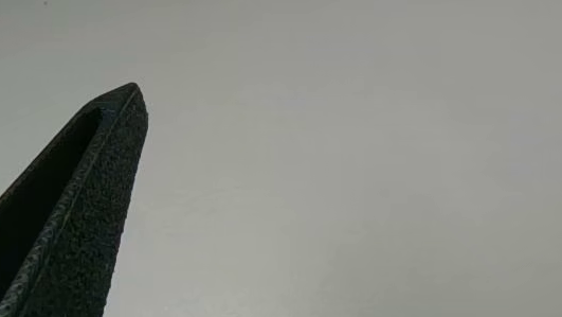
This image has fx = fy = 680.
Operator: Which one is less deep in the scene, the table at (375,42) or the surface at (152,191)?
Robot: The surface at (152,191).
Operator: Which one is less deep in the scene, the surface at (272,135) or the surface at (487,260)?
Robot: The surface at (487,260).
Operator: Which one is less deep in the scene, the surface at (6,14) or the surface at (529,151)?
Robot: The surface at (529,151).
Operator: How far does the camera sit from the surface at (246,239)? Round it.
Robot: ~28 centimeters.
